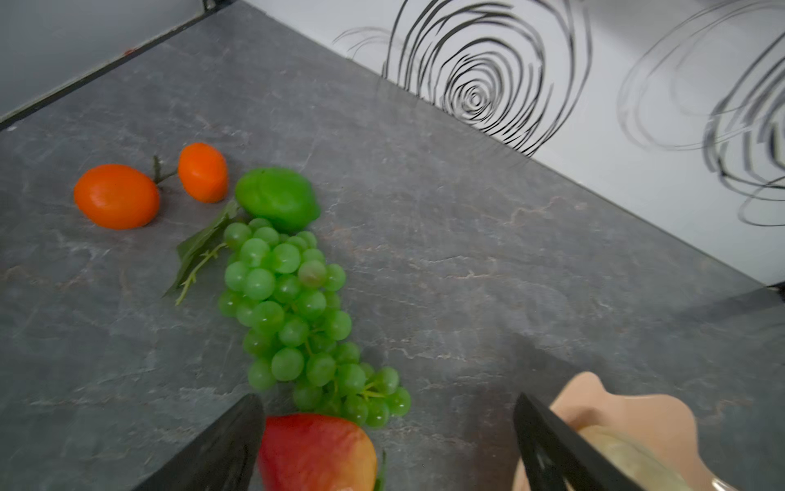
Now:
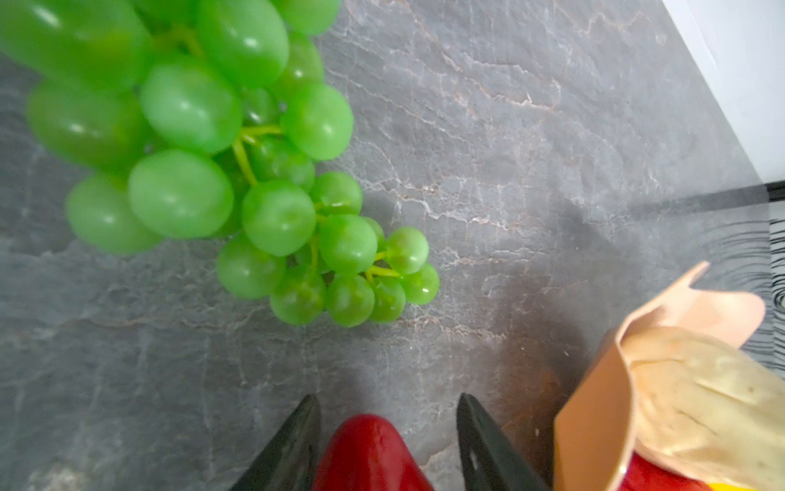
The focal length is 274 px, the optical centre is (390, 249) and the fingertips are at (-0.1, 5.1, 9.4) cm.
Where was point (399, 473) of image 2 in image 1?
out of view
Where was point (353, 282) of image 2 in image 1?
[355, 401]
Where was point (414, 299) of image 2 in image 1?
[395, 412]
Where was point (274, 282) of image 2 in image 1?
[317, 401]
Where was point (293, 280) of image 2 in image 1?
[326, 400]
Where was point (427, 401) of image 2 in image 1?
out of view
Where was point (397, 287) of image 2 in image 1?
[383, 404]
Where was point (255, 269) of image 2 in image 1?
[309, 394]
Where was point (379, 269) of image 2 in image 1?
[371, 392]
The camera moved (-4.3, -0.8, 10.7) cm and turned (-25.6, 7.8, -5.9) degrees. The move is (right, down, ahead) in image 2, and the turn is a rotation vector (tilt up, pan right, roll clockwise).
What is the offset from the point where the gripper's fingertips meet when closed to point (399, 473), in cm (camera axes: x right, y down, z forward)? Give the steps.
Match in image 1: out of view, so can't triangulate
Estimated depth: about 8.7 cm
Right of the camera: about 0.3 cm
Down from the camera: about 6.6 cm
Offset = (right, down, depth) - fingertips = (0.3, 6.6, 8.7) - (-0.1, 5.1, 9.4) = (0.4, 1.5, -0.7) cm
Is that point where the fingertips would close? maybe
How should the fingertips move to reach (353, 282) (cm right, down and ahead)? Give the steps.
Match in image 1: (355, 401)
Lens distortion: small
Without the rotation = (355, 401) rotated by (25.6, -7.8, 5.9) degrees = (314, 262)
Disparity in x = 314 - 353 = -39 px
Pixels from centre = 314 - 390 = -76 px
Depth = (focal length * move right - pixels from centre * move ahead) / disparity = (274 * (-4.3) - (-76) * 10.7) / (-39) = (-1178.2 - (-813.2)) / (-39) = -365 / (-39) = 9.4 cm
Right of the camera = (x - centre x) * depth / focal length = (353 - 390) * 9.4 / 274 = -1.3 cm
Down from the camera = (y - centre y) * depth / focal length = (282 - 249) * 9.4 / 274 = 1.1 cm
Offset = (right, down, depth) - fingertips = (-1.3, 1.1, 9.4) - (-0.1, 5.1, 9.4) = (-1.2, -4.0, 0.0) cm
Is that point where the fingertips would close? no
